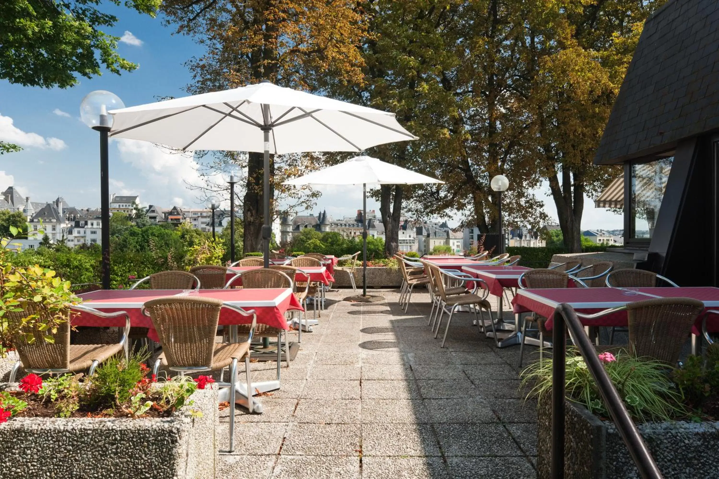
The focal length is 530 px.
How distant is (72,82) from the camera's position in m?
18.3

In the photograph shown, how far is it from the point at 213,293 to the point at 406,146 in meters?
15.1

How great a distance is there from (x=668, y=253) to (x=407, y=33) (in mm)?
12639

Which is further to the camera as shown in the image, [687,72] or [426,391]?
[687,72]

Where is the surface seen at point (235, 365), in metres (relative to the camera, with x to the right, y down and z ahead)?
(-0.78, 0.79, 3.35)

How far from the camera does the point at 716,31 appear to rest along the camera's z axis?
735 centimetres

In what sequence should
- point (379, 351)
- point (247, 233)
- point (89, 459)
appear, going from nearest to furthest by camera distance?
1. point (89, 459)
2. point (379, 351)
3. point (247, 233)

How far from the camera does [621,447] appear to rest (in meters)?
2.08

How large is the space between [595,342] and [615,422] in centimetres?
309

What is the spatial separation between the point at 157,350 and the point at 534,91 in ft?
52.3

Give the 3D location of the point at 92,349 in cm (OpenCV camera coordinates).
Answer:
(-191, 78, 381)

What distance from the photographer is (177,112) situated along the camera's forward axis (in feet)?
18.7

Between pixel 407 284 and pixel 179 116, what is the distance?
4.49 meters

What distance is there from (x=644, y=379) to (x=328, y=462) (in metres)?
1.66

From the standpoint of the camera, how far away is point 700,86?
290 inches

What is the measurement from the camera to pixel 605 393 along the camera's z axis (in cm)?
159

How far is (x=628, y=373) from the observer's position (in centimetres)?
238

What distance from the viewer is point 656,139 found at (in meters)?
8.12

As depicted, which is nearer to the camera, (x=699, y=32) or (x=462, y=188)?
(x=699, y=32)

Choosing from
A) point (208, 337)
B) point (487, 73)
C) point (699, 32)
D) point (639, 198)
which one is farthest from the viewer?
point (487, 73)

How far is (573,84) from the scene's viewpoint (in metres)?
16.5

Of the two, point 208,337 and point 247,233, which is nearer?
point 208,337

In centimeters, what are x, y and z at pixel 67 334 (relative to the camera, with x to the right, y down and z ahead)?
(-179, 58, 327)
